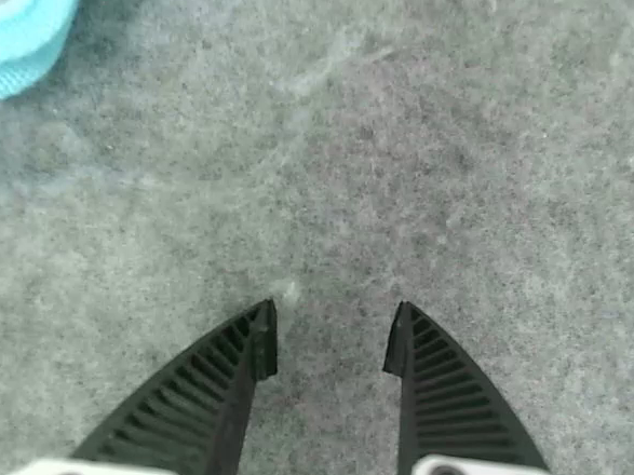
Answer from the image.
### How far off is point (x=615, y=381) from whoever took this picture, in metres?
0.146 m

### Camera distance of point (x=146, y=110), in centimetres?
13.2 cm

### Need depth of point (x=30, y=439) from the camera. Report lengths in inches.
4.8 in

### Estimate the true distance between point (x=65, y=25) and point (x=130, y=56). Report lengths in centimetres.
2.1 cm

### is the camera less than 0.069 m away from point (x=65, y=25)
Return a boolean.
false

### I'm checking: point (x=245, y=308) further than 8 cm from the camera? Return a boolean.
true

